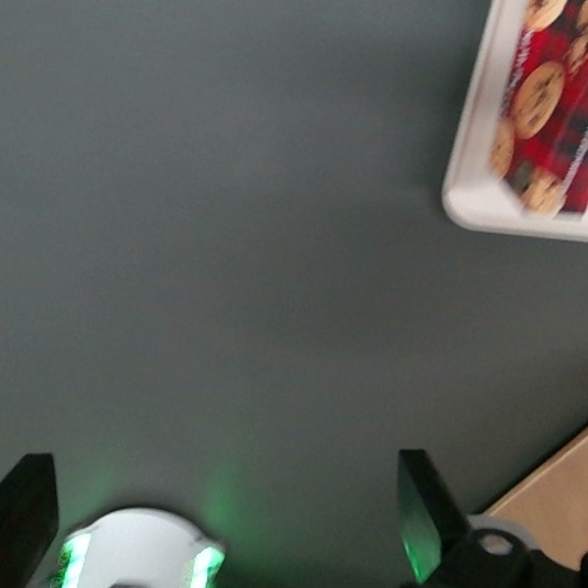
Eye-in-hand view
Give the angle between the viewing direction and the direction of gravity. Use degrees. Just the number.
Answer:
34
